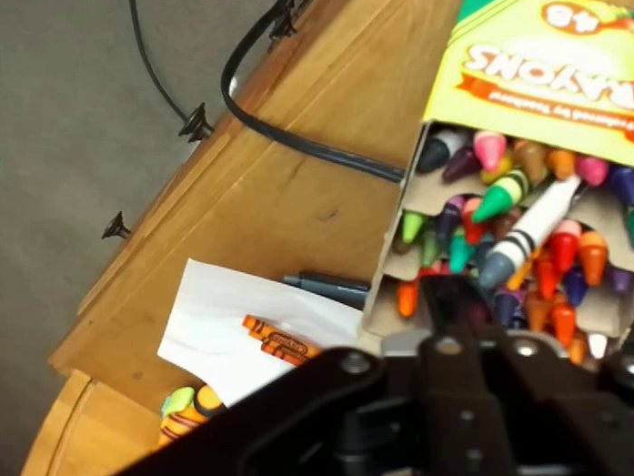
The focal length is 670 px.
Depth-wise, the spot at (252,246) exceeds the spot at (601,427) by 30.8 cm.
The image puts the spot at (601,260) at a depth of 18.5 cm.
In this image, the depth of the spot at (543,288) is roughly 19.2 cm.
